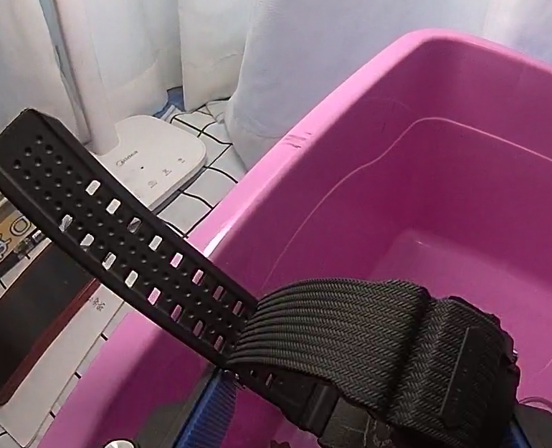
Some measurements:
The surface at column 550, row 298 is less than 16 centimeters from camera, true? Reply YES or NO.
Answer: NO
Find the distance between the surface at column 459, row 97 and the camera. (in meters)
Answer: Its depth is about 0.279 meters.
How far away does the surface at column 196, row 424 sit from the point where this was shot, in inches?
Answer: Around 3.4 inches.
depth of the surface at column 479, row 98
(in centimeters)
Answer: Depth: 27.2 centimeters.
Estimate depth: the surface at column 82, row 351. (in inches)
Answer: Looks like 12.8 inches.
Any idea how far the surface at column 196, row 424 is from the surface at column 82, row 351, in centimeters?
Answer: Looks like 28.4 centimeters.
